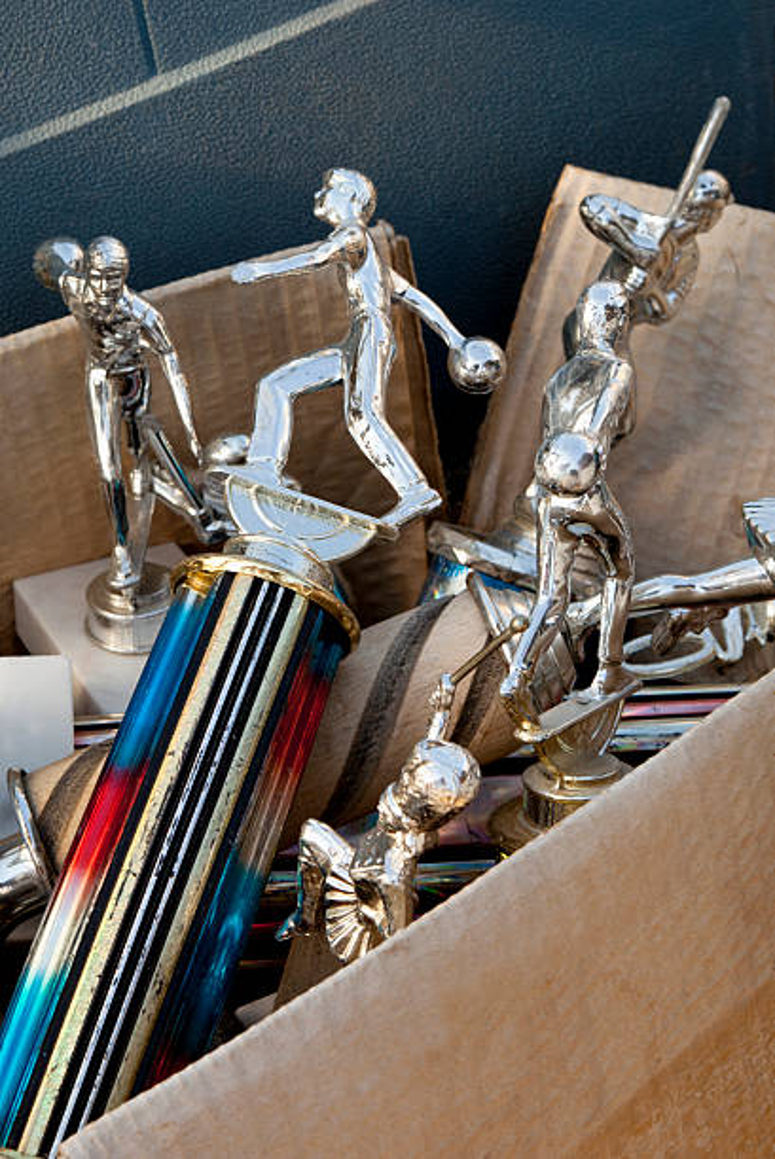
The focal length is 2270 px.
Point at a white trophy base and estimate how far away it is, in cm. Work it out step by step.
Pixel: (71, 635)
Edges: (55, 572), (112, 711)
Size in the image = √((112 - 55)² + (711 - 572)²) = 150 px
Real size ≈ 5.5 cm
Depth = focal length × real size / size in the image = 2270 × 5.5 / 150 = 83.2 cm
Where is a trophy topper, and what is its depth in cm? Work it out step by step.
Pixel: (631, 302)
Edges: (450, 593), (726, 101)
Size in the image = √((726 - 450)² + (593 - 101)²) = 564 px
Real size ≈ 20.1 cm
Depth = focal length × real size / size in the image = 2270 × 20.1 / 564 = 80.9 cm
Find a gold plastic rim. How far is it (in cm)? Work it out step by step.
Pixel: (262, 570)
Edges: (180, 561), (353, 614)
Size in the image = √((353 - 180)² + (614 - 561)²) = 181 px
Real size ≈ 5.6 cm
Depth = focal length × real size / size in the image = 2270 × 5.6 / 181 = 70.2 cm
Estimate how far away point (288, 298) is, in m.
0.87
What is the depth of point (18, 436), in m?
0.83
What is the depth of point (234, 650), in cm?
69.9
